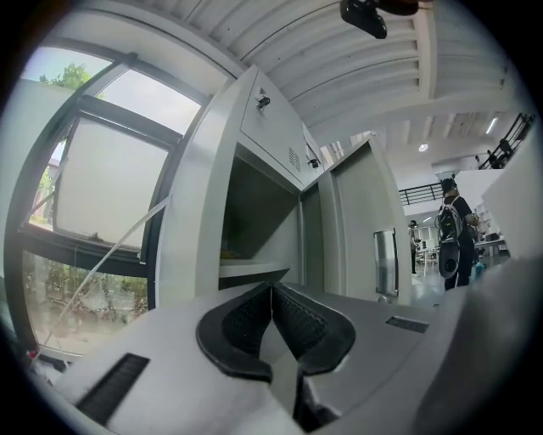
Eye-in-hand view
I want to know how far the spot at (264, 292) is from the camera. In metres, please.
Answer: 0.095m.
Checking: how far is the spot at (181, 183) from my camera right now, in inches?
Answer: 13.2in.
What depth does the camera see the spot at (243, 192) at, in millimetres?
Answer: 419mm.
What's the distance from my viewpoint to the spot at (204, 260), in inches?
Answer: 5.2in.
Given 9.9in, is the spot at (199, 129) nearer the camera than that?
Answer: No.
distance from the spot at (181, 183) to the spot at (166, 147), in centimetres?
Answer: 69.2cm.
